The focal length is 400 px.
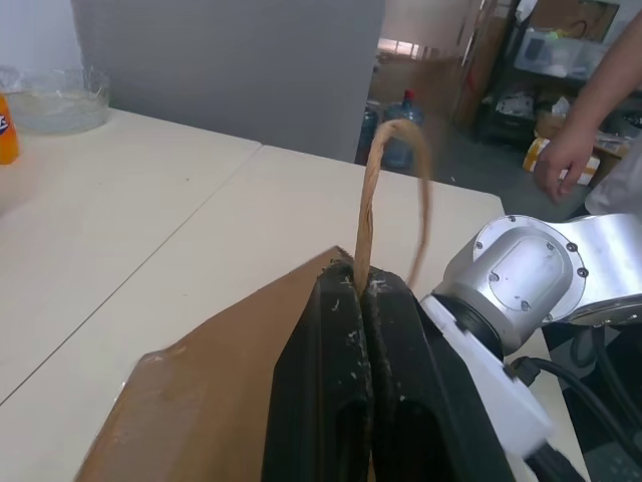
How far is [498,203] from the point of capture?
68.3cm

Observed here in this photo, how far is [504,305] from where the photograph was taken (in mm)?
189

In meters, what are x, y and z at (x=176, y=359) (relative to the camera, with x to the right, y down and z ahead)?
(-0.108, 0.084, 0.292)

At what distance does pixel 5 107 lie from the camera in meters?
0.511

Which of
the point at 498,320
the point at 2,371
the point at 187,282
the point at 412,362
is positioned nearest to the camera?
the point at 412,362

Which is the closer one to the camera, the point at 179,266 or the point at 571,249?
the point at 571,249

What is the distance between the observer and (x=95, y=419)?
25.8cm

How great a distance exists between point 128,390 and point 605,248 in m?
0.309

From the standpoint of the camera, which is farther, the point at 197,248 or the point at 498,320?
the point at 197,248

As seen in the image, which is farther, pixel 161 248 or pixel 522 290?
pixel 161 248

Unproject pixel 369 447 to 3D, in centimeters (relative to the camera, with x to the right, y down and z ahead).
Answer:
(0.7, 3.0, 5.9)

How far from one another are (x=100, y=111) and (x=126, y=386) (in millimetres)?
565

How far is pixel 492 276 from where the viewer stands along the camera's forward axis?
7.78 inches

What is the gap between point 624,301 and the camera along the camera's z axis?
201 mm

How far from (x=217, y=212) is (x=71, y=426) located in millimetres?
283

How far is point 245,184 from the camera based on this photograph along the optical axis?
557 millimetres

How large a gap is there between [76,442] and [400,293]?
0.266m

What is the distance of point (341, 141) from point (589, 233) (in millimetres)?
651

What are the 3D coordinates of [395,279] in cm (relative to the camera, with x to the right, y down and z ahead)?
(1.5, 0.7, 7.9)

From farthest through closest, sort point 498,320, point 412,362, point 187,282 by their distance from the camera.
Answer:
point 187,282, point 498,320, point 412,362

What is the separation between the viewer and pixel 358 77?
2.467 ft

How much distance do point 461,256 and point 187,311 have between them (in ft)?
0.777

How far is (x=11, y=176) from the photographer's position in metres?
0.496
